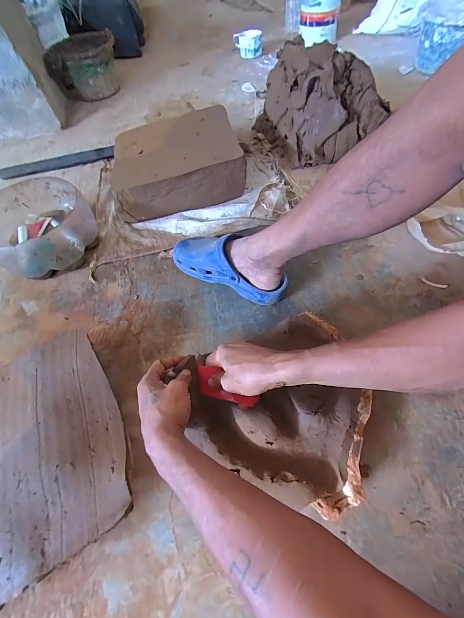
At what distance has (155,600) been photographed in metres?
0.374

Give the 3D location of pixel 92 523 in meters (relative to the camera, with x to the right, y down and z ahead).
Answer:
(-0.182, 0.278, 0.364)

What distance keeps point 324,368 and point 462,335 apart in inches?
5.51

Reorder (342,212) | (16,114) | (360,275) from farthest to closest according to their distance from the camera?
1. (16,114)
2. (360,275)
3. (342,212)

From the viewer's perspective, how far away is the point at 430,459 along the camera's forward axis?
42.8 cm

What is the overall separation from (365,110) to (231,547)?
91.2 cm

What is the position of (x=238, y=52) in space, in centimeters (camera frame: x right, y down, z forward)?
(3.1, -116.5, 127.3)

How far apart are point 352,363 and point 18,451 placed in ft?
1.615

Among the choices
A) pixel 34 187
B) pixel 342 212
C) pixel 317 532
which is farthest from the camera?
pixel 34 187

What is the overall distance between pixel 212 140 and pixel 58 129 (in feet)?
2.397

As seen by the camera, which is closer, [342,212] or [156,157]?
[342,212]

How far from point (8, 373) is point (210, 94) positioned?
125.7cm

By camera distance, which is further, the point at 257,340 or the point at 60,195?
the point at 60,195

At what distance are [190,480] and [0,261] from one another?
60.5cm

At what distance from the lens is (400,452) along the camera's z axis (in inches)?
17.18

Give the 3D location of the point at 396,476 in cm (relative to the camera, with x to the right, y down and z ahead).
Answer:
(24.8, 25.2, 42.3)

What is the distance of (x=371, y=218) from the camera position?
358mm

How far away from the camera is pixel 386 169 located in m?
0.310

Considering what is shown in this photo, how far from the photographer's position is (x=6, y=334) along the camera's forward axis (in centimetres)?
59.8

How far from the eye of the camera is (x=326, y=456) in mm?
407

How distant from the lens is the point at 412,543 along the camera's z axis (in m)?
0.383

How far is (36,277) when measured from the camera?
0.639 meters

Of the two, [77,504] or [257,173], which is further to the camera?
[257,173]
